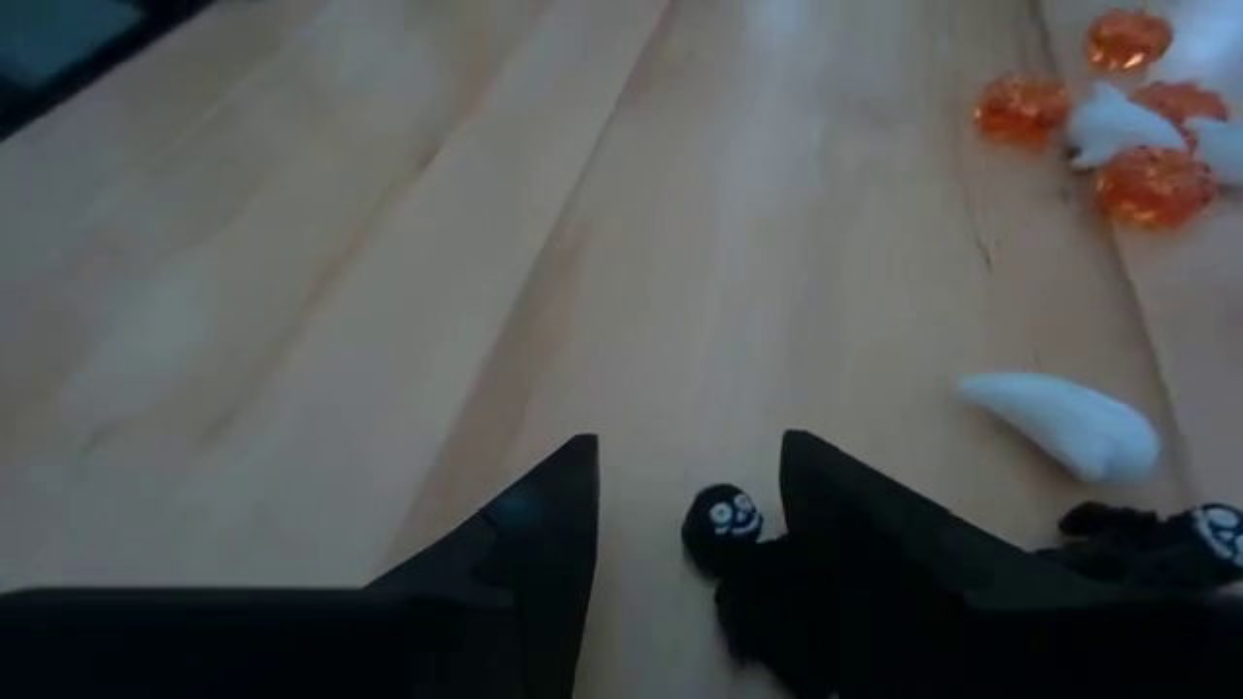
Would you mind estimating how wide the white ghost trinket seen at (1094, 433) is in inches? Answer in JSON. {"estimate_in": 0.5}
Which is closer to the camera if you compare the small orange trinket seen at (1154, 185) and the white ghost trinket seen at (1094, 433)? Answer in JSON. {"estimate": "white ghost trinket"}
